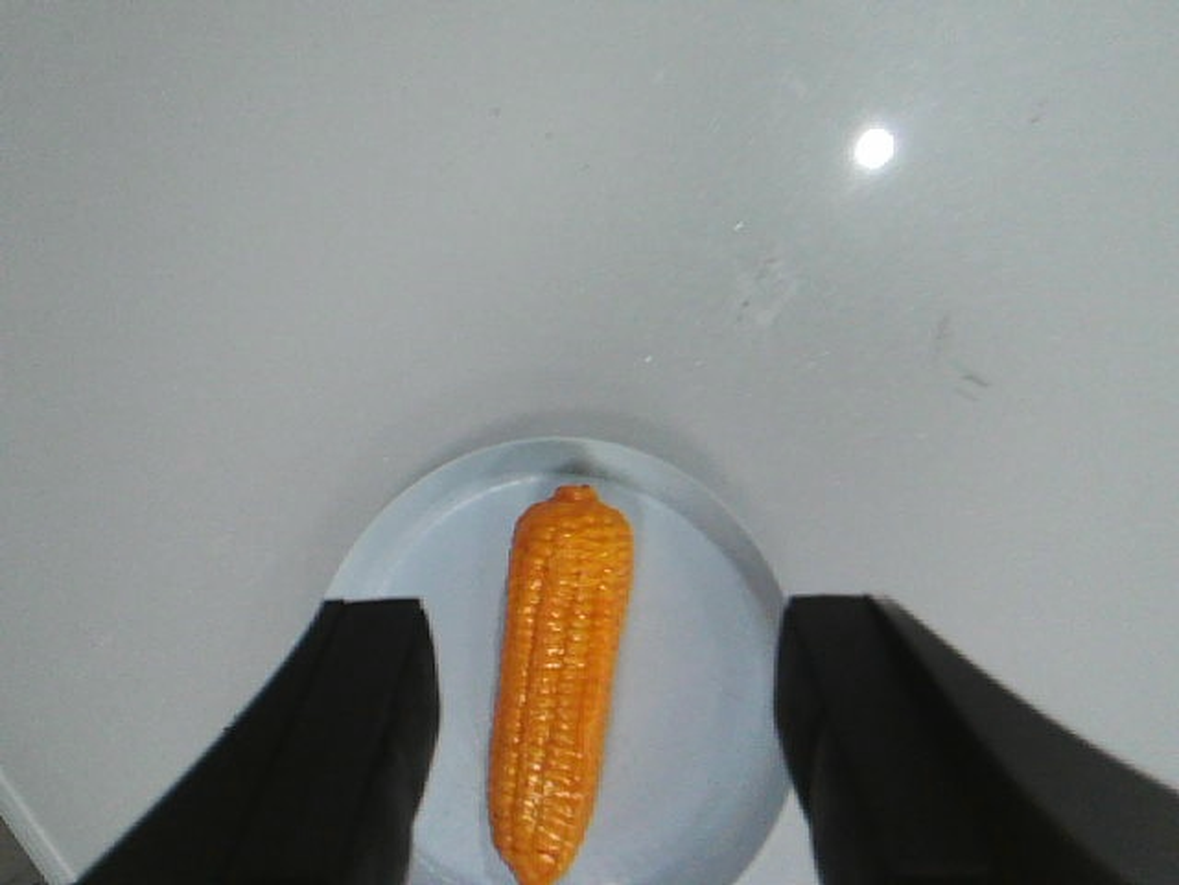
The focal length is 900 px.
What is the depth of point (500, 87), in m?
0.38
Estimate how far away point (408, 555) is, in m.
0.36
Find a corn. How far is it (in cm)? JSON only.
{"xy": [571, 563], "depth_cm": 30.7}
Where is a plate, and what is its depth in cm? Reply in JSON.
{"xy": [693, 773], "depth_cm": 33.6}
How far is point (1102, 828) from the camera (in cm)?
6.8
